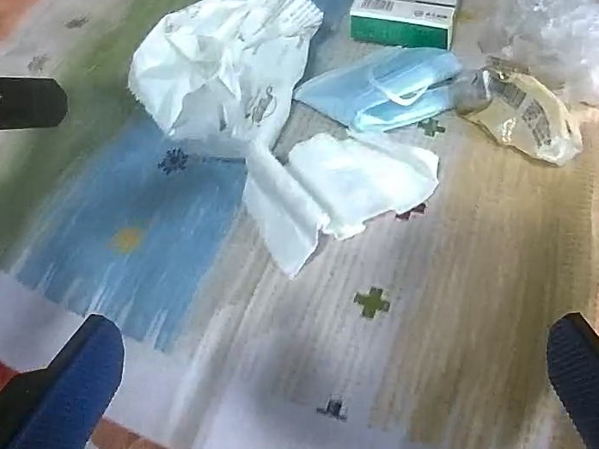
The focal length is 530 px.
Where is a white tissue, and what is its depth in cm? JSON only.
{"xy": [340, 181], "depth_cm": 26.4}
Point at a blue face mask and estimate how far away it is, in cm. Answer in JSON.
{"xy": [383, 91], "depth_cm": 29.2}
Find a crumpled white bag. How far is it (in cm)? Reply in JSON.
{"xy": [220, 61], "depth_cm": 29.4}
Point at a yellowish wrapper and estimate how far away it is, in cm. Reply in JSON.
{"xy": [529, 121], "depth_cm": 28.3}
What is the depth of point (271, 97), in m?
0.31
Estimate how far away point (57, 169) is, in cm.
32.2
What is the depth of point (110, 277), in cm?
26.9
